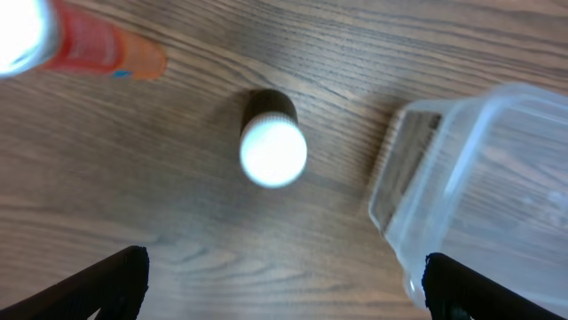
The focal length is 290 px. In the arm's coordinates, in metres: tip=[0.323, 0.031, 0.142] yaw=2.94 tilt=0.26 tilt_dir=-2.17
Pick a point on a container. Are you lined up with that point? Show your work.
Container: at (470, 191)
Where the gripper would land: (266, 164)
Gap right in the picture ≈ 0.188 m
Gap up in the picture ≈ -0.029 m
Picture right, in the arm's axes = (cos(yaw), sin(yaw)) = (cos(2.94), sin(2.94)) = (-0.980, 0.200)
Picture up, in the arm's axes = (-sin(yaw), cos(yaw)) = (-0.200, -0.980)
Move = gap right × picture right + gap up × picture up = 0.188 × (-0.980, 0.200) + (-0.029) × (-0.200, -0.980) = (-0.178, 0.066) m
Target = tip + move = (0.323, 0.031) + (-0.178, 0.066) = (0.145, 0.097) m
Distance to move = √((-0.178)² + 0.066²) = 0.190 m
Lined up (within 0.02 m)? 0.190 ≥ 0.02, so no
